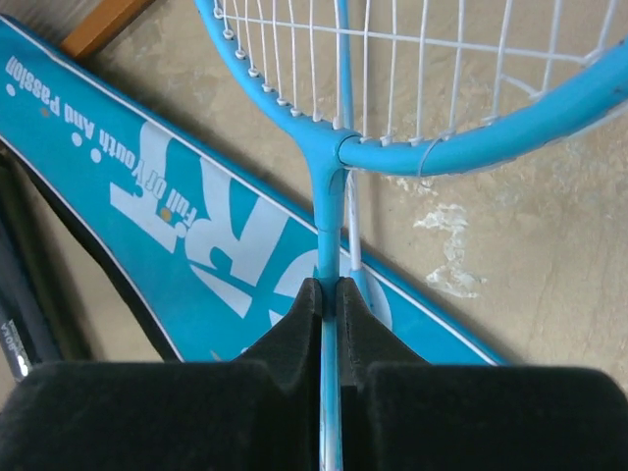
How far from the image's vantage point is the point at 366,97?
0.895 ft

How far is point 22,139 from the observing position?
0.42m

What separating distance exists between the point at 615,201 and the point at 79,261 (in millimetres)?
481

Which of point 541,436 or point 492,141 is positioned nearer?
point 541,436

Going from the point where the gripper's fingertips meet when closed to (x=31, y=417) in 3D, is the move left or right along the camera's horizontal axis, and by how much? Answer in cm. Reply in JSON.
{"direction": "left", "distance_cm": 2.7}

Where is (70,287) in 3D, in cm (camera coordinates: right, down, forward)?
(-27.0, 5.7, 48.3)

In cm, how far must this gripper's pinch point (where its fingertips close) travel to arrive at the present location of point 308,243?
14.9

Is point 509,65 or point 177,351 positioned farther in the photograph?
point 177,351

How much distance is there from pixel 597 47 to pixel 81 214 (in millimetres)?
428

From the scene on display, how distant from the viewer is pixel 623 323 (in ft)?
0.71

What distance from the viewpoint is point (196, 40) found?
0.34 metres

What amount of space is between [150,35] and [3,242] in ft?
0.90

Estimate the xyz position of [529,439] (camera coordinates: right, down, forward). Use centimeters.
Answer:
(1.5, 1.5, 2.9)

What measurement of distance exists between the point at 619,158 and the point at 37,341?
51.8 cm

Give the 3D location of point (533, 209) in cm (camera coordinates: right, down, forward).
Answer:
(12.3, -1.5, 23.2)

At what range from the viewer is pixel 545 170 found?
0.741 ft

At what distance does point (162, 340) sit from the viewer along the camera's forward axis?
40.2cm

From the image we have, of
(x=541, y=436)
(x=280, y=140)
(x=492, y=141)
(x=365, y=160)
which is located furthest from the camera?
(x=280, y=140)

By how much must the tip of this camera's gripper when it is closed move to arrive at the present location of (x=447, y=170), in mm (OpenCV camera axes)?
(23, -32, -57)

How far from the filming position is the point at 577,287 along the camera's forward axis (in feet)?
0.74

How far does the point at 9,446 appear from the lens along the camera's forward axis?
3.1cm

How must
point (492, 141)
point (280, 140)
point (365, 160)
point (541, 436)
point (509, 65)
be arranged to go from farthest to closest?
1. point (280, 140)
2. point (509, 65)
3. point (365, 160)
4. point (492, 141)
5. point (541, 436)

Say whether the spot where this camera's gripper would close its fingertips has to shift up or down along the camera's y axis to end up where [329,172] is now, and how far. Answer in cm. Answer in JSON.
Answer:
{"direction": "up", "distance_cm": 3.5}

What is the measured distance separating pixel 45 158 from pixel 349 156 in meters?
0.41

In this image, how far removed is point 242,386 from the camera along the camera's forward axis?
3.3 centimetres

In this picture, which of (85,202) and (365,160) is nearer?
(365,160)

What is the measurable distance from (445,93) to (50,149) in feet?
1.18
